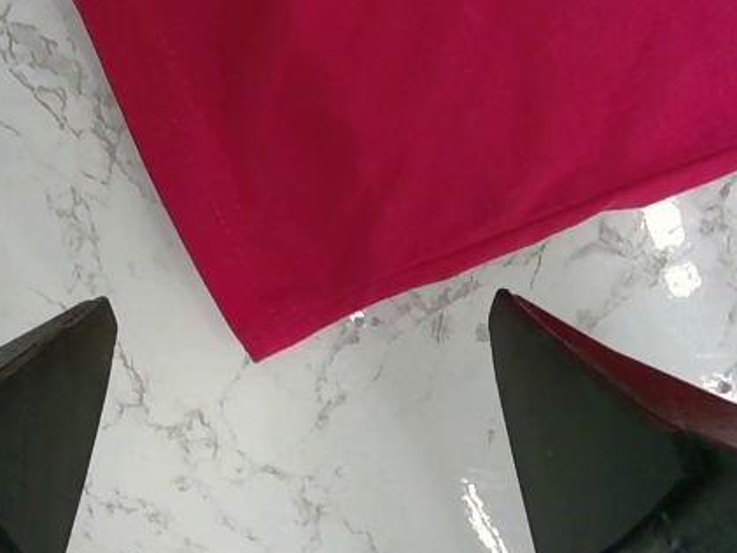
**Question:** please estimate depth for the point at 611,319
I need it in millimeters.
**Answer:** ~234 mm

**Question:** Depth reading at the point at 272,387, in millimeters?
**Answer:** ~239 mm

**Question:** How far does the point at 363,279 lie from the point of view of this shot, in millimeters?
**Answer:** ~218 mm

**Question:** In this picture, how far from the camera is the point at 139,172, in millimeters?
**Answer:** ~206 mm

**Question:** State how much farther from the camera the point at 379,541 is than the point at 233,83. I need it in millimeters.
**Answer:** ~76 mm

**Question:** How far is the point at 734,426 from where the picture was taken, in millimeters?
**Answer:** ~84 mm

